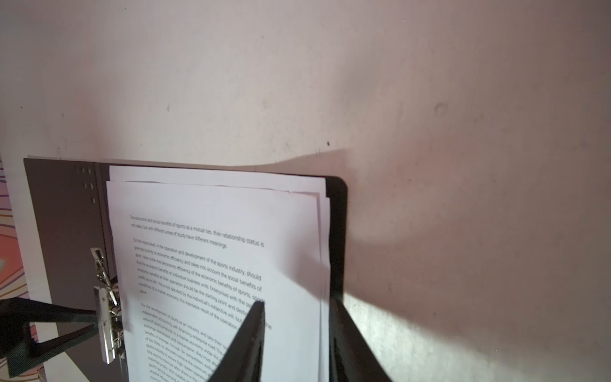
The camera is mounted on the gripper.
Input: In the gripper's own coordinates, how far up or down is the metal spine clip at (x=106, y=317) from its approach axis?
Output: 0.11 m down
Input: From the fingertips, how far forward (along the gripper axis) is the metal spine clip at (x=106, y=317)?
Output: 0.07 m
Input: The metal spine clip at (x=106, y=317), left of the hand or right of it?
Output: left
